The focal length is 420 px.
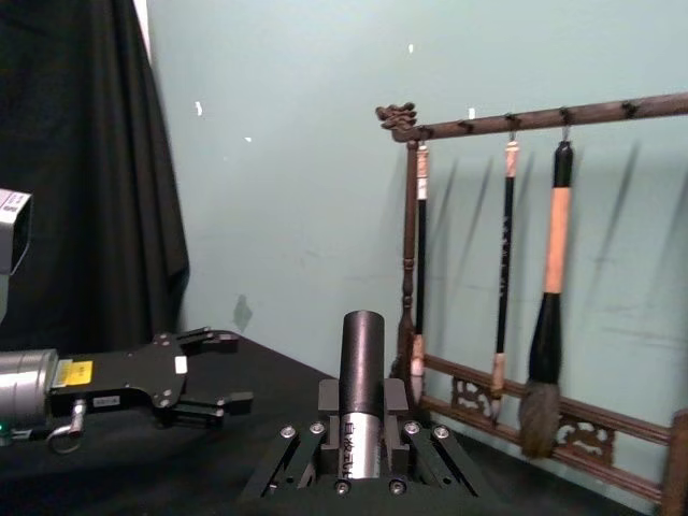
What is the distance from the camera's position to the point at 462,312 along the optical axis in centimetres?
47.3

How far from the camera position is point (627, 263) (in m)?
0.35

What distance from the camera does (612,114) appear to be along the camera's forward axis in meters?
0.30

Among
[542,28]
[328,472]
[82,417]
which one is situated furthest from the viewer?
[542,28]

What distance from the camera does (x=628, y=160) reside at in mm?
344

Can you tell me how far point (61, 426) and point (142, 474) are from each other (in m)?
0.13

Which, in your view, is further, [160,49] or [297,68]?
[160,49]

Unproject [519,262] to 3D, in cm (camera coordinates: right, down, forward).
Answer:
(17.7, 0.5, 41.8)

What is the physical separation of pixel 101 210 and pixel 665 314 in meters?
0.96

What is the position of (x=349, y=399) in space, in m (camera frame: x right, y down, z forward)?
(0.003, 0.051, 0.152)

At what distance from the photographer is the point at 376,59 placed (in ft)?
1.72

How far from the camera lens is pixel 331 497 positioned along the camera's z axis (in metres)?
0.10

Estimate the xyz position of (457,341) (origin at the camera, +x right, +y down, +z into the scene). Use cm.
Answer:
(13.2, 9.5, 48.2)

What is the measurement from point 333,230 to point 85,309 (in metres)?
0.62

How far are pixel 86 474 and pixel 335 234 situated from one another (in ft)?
1.31

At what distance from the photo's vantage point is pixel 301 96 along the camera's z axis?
0.63 m

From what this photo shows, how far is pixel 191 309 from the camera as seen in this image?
0.98 meters

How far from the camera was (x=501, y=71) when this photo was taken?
415 millimetres

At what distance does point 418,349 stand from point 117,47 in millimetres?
906

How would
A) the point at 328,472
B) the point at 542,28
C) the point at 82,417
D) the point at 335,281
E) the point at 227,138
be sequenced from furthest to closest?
1. the point at 227,138
2. the point at 335,281
3. the point at 542,28
4. the point at 82,417
5. the point at 328,472

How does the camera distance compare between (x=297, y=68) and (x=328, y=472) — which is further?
(x=297, y=68)

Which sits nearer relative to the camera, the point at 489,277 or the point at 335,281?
the point at 489,277

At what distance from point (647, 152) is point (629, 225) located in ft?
0.19
